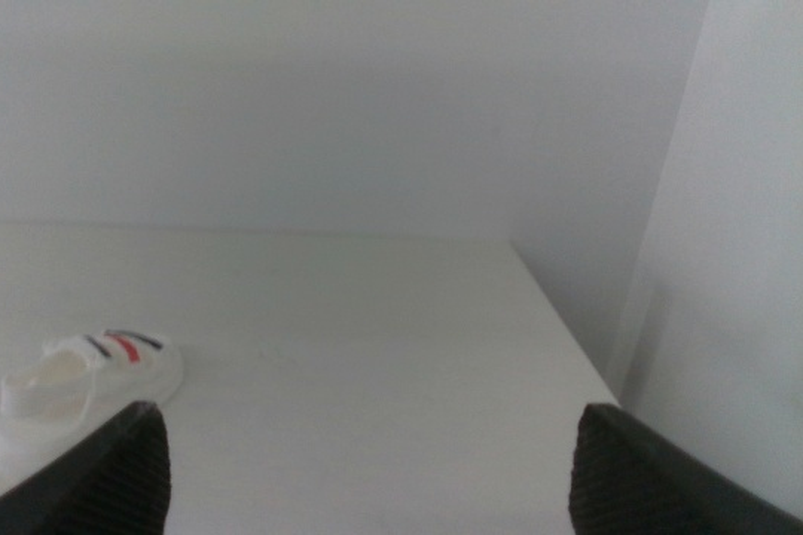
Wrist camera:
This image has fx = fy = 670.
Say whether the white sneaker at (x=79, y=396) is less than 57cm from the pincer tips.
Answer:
yes
